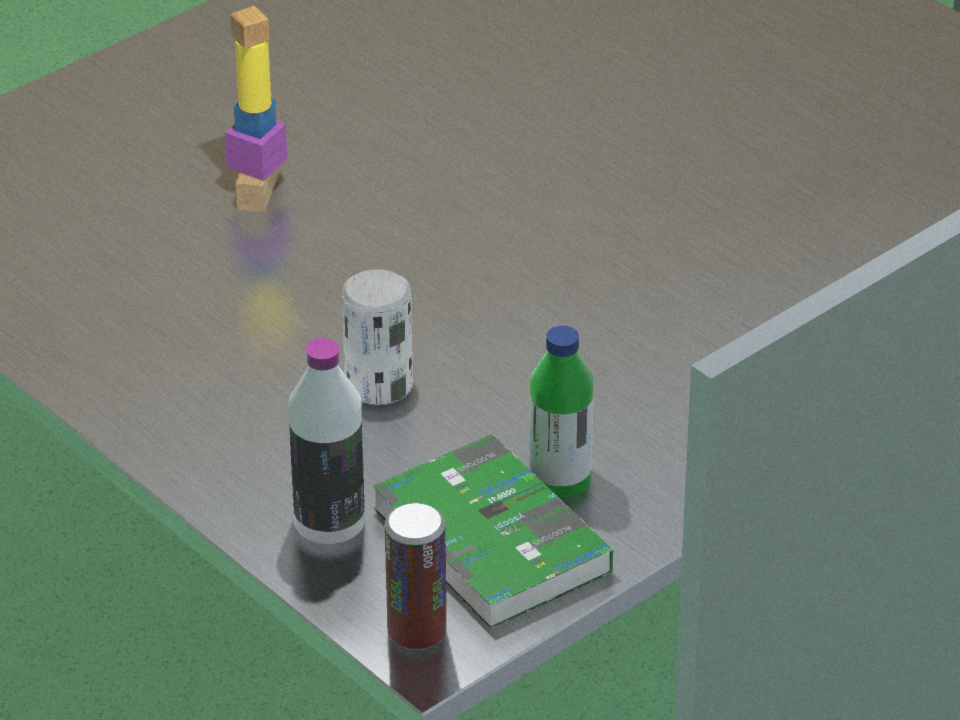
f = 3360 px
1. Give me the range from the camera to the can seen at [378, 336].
Approximately 3.20 m.
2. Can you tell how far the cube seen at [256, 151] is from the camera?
Approximately 3.47 m.
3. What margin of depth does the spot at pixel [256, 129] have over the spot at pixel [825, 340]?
Approximately 1.03 m.
